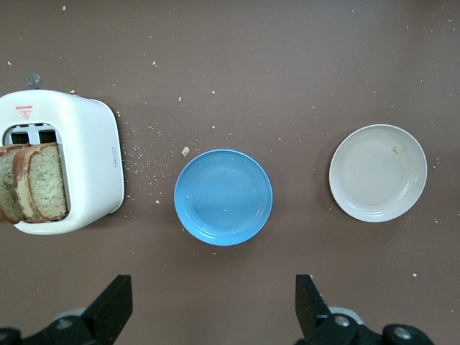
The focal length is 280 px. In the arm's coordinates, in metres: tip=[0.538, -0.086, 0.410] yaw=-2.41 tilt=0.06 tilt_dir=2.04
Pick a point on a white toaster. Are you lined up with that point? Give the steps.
White toaster: at (87, 162)
Where the gripper would land: (230, 175)
Gap right in the image ≈ -0.221 m
Gap up in the image ≈ 0.047 m
Image right, in the arm's axes = (cos(yaw), sin(yaw)) = (cos(-2.41), sin(-2.41)) = (-0.744, -0.668)
Image up, in the arm's axes = (-sin(yaw), cos(yaw)) = (0.668, -0.744)
Move = gap right · image right + gap up · image up = -0.221 · (-0.744, -0.668) + 0.047 · (0.668, -0.744) = (0.196, 0.113) m
New position = tip + move = (0.538, -0.086) + (0.196, 0.113) = (0.734, 0.027) m
Length of the move = √(0.196² + 0.113²) = 0.226 m
Lined up (within 0.02 m)? 0.226 ≥ 0.02, so no
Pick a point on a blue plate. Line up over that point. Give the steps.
Blue plate: at (223, 196)
Where the gripper would land: (230, 175)
Gap right in the image ≈ -0.015 m
Gap up in the image ≈ -0.043 m
Image right, in the arm's axes = (cos(yaw), sin(yaw)) = (cos(-2.41), sin(-2.41)) = (-0.744, -0.668)
Image up, in the arm's axes = (-sin(yaw), cos(yaw)) = (0.668, -0.744)
Move = gap right · image right + gap up · image up = -0.015 · (-0.744, -0.668) + (-0.043) · (0.668, -0.744) = (-0.018, 0.042) m
New position = tip + move = (0.538, -0.086) + (-0.018, 0.042) = (0.520, -0.044) m
Length of the move = √((-0.018)² + 0.042²) = 0.046 m
Lined up to begin with (within 0.02 m)? 0.046 ≥ 0.02, so no
